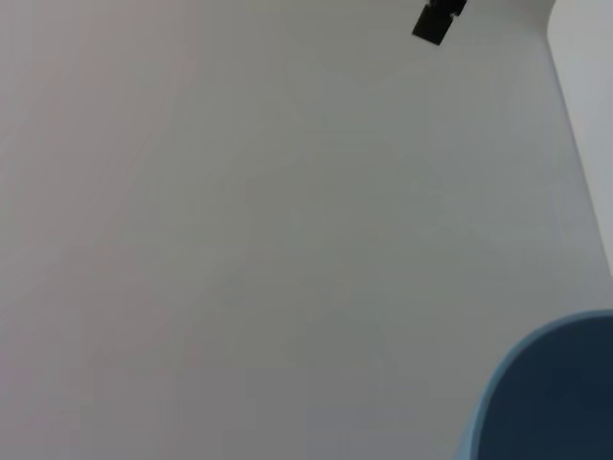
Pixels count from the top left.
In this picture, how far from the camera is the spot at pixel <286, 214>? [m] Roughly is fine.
About 0.50 metres.
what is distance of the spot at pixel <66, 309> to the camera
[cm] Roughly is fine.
About 43 centimetres.
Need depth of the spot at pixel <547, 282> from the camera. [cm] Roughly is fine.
About 50 centimetres.
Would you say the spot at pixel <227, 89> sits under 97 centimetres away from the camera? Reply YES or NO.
YES.
